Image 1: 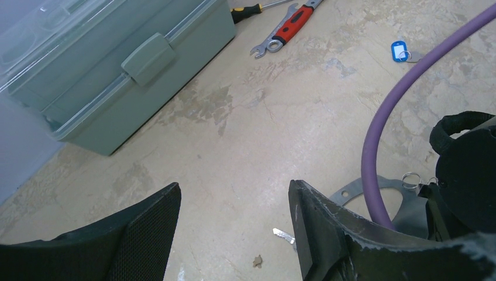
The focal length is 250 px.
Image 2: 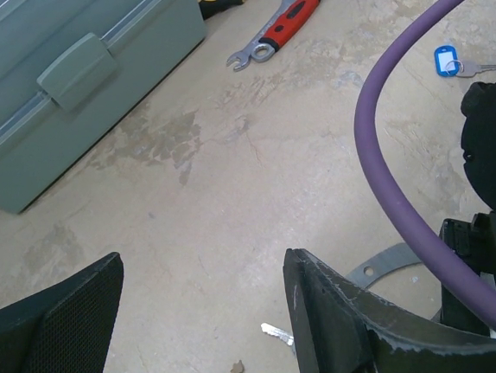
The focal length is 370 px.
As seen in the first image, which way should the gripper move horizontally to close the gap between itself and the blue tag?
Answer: right
